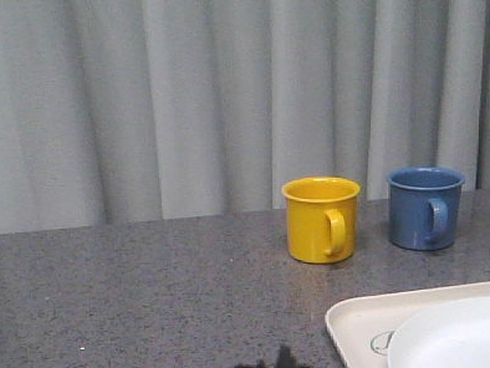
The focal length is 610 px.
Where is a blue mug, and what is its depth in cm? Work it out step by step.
Pixel: (424, 193)
Endpoints: (389, 208), (458, 208)
Span in the image = 458 − 389 = 69 px
Actual span ≈ 6.6 cm
Depth = focal length × actual span ÷ span in the image = 610 × 6.6 ÷ 69 = 58.3 cm
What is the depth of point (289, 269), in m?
0.586
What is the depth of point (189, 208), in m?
0.734
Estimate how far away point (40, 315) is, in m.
0.518
